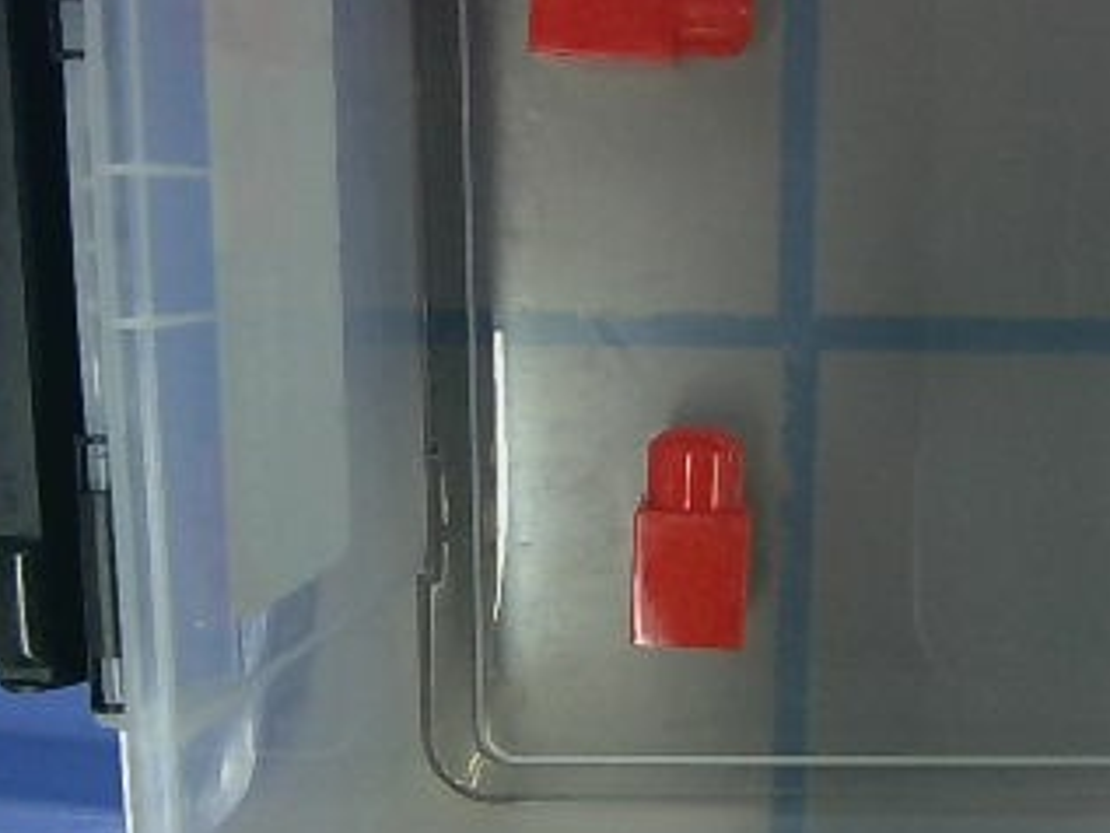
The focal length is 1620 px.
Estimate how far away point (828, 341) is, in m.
0.456
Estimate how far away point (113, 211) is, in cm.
29.0
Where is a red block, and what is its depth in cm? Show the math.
Position in the image: (691, 530)
Edge pixels: (687, 645), (699, 431)
Apparent size = sqrt((699 - 687)**2 + (645 - 431)**2) = 214 px
Physical size ~ 5.7 cm
Depth = focal length * physical size / apparent size = 1620 * 5.7 / 214 = 43.1 cm
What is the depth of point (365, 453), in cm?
42.0
